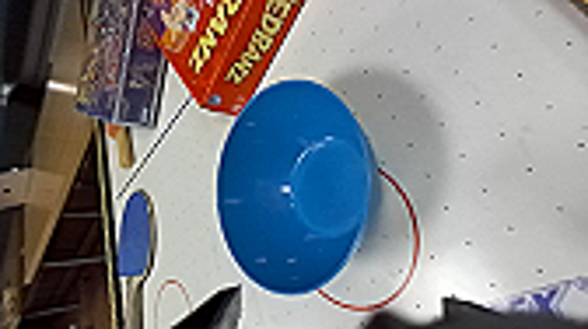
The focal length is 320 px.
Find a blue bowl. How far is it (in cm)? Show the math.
Pixel: (295, 169)
Edges: (218, 187), (369, 187)
Size in the image = 369 - 218 = 151 px
Real size ≈ 13.2 cm
Distance from the camera = focal length * real size / size in the image = 320 * 13.2 / 151 = 28.0 cm
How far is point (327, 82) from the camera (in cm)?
27.6
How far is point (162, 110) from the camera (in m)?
0.561
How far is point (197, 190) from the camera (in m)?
0.443
